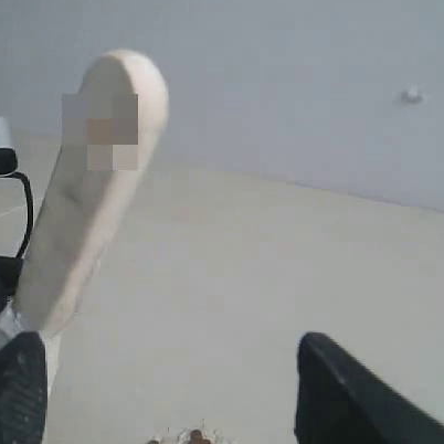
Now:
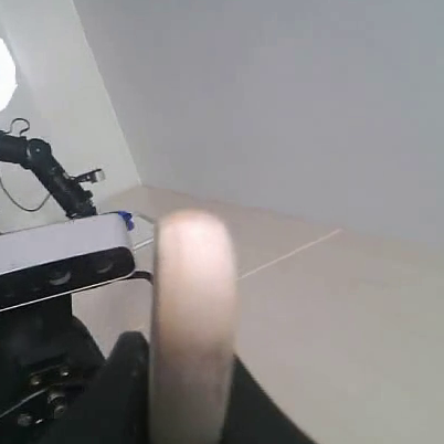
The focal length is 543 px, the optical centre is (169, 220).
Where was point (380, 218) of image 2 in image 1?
[179, 142]
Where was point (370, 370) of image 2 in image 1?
[173, 253]
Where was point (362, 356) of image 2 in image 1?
[166, 244]
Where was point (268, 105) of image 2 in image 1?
[83, 31]
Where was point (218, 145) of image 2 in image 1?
[26, 71]
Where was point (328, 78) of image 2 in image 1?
[142, 9]
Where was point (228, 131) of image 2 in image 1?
[38, 57]
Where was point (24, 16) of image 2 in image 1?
out of view
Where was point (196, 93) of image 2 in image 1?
[4, 13]
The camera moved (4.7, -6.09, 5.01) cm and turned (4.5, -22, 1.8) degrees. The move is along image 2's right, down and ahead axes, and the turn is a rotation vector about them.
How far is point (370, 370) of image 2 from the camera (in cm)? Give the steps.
Same point in image 1: (173, 253)
Lens distortion: small
Without the rotation = (173, 253) rotated by (-4.5, 22, -1.8) degrees = (396, 298)
Disparity in y = 298 - 370 = -72 px
Pixels from centre = 298 - 220 = 78 px
Depth = (focal length * move down - pixels from centre * move ahead) / disparity = (543 * (-6.09) - 78 * 5.01) / (-72) = (-3306.87 - 390.78) / (-72) = -3697.65 / (-72) = 51.4 cm
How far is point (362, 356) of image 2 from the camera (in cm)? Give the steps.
Same point in image 1: (166, 244)
Lens distortion: small
Without the rotation = (166, 244) rotated by (-4.5, 22, -1.8) degrees = (387, 288)
Disparity in y = 288 - 356 = -68 px
Pixels from centre = 288 - 220 = 68 px
Depth = (focal length * move down - pixels from centre * move ahead) / disparity = (543 * (-6.09) - 68 * 5.01) / (-68) = (-3306.87 - 340.68) / (-68) = -3647.55 / (-68) = 53.6 cm
